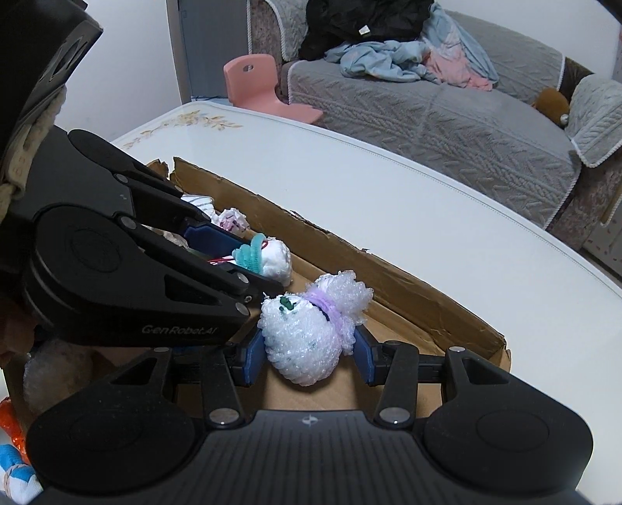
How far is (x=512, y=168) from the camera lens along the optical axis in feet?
2.337

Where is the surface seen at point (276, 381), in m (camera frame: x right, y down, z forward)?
(-0.021, 0.068, 0.163)

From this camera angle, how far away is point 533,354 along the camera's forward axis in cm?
17.0

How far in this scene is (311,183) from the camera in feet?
0.966

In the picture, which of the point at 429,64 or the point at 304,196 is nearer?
the point at 304,196

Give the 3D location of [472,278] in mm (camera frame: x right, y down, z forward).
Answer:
(136, 10, 217)

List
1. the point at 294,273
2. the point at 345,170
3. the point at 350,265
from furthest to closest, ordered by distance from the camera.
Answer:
1. the point at 345,170
2. the point at 294,273
3. the point at 350,265

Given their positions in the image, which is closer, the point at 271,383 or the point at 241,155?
the point at 271,383

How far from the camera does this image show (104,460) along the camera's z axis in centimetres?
3.5

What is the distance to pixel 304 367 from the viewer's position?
0.127m

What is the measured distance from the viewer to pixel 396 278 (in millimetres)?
166

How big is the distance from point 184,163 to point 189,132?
20.1 cm

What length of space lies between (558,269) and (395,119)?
0.820 m

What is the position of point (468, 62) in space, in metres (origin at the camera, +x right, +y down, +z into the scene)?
(0.660, -0.858, 0.847)

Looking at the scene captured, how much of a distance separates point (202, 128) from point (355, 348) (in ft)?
1.363

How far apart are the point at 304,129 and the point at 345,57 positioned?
77.2cm

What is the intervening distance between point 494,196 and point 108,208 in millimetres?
1027

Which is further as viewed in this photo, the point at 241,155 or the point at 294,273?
the point at 241,155

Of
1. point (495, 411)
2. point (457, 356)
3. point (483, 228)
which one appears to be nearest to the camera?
point (495, 411)

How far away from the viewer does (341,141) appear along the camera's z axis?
35.4 cm

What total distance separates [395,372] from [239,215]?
0.158 metres

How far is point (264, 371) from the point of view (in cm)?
16.7

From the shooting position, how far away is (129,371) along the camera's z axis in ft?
0.223
